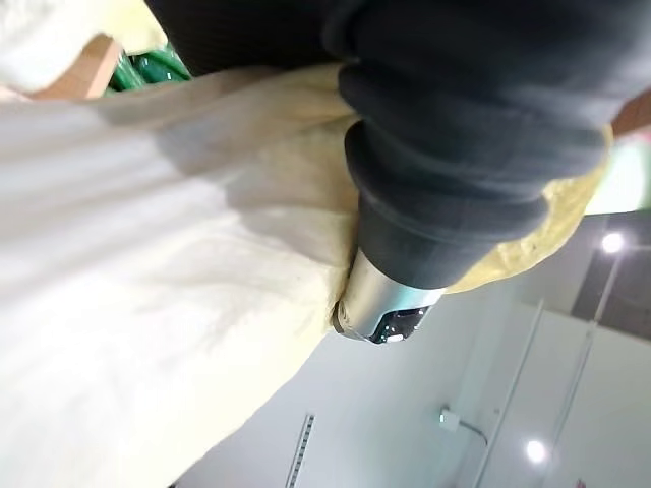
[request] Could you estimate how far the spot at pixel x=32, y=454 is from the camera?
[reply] 66 mm
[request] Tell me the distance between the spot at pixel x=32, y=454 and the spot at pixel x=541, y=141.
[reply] 138 mm
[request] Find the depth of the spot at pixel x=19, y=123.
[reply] 91 mm
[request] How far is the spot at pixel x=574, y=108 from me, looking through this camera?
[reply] 73 mm
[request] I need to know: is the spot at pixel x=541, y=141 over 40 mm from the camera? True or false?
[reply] true
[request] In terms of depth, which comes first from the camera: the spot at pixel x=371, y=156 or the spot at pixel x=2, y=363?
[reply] the spot at pixel x=2, y=363
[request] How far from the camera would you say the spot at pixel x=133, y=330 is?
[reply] 83 mm
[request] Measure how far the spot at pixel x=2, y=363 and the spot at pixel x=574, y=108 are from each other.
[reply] 141 mm
